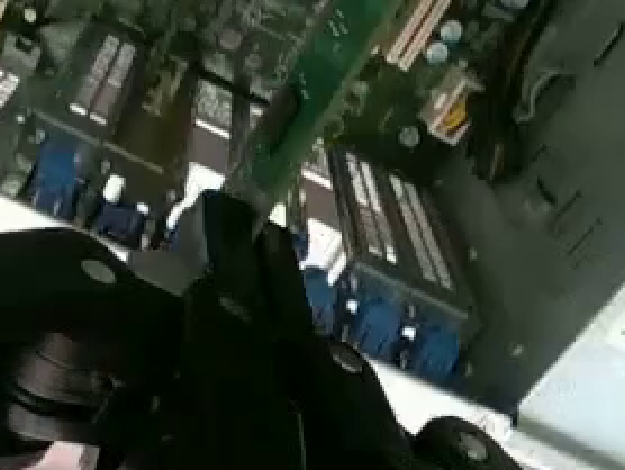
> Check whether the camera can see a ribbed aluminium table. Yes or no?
No.
> Which is closest to the camera between the green stick near (365,10) and the surface at (237,37)?
The green stick near (365,10).
